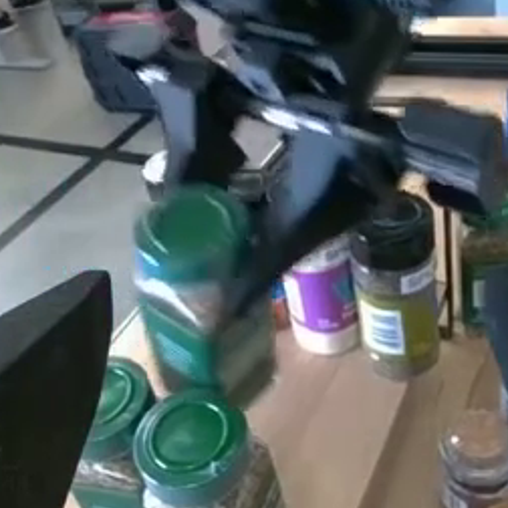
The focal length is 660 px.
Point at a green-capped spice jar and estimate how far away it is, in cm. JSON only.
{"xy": [212, 496], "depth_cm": 23.4}
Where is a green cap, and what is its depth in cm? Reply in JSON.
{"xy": [194, 432], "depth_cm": 24.7}
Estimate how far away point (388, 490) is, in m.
0.36
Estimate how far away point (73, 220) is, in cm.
222.8
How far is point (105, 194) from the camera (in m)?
2.32
